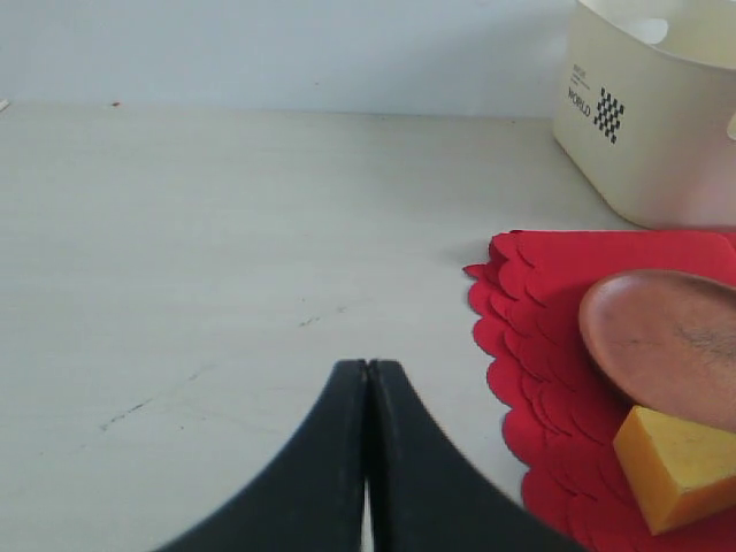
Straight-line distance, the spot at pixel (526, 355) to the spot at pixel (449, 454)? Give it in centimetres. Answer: 29.0
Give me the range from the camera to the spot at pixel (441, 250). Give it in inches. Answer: 17.7
